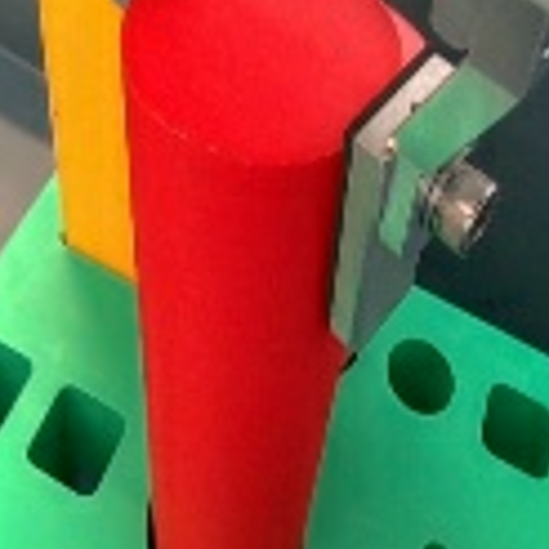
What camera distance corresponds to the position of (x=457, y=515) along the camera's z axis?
0.25m

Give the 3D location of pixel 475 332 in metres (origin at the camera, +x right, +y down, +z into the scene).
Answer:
(0.081, 0.018, 0.288)

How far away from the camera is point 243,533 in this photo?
17.9 cm

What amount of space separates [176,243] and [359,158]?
0.04m

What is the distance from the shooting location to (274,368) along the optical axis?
14.1cm

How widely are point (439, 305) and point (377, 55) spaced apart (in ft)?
0.58

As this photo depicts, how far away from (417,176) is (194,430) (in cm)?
7.3

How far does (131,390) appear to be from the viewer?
25.1 cm

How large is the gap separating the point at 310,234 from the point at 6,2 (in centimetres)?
33.8

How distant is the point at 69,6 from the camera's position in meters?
0.21

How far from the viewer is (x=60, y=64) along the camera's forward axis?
0.23 m

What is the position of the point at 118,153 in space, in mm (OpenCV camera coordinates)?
(-54, -31, 240)

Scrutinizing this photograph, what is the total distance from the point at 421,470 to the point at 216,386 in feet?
0.43

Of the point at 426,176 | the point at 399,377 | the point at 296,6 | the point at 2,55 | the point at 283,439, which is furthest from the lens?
the point at 2,55

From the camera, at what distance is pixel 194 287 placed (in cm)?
13.1

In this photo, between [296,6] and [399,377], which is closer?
[296,6]

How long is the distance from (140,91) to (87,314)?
0.16 m

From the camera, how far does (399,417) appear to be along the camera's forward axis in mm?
263

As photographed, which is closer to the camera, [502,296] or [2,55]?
[502,296]

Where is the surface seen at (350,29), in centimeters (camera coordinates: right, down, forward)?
(1.4, -3.4, 13.1)

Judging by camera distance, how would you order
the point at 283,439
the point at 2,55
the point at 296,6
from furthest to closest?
the point at 2,55, the point at 283,439, the point at 296,6

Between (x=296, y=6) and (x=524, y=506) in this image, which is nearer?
(x=296, y=6)

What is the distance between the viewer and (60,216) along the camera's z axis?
0.29 metres
